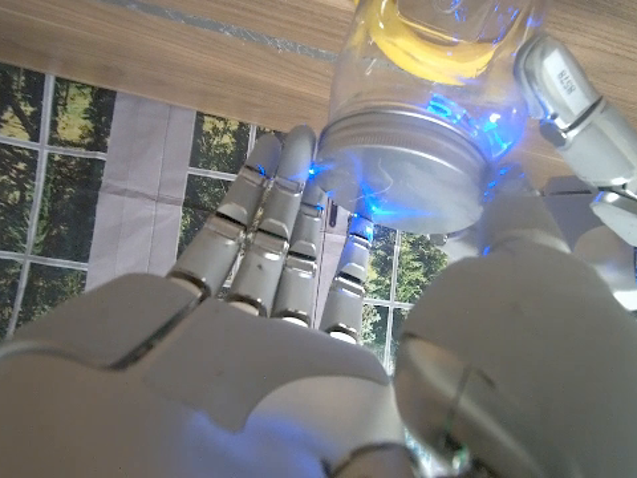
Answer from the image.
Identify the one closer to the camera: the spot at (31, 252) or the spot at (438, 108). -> spot at (438, 108)
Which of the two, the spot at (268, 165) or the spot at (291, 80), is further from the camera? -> spot at (291, 80)
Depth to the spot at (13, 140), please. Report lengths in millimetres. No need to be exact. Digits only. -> 604
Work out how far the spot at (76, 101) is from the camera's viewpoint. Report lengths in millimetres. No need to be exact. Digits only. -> 541
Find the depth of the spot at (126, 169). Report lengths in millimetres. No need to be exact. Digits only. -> 613
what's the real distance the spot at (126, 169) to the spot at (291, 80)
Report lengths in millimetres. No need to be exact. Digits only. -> 436
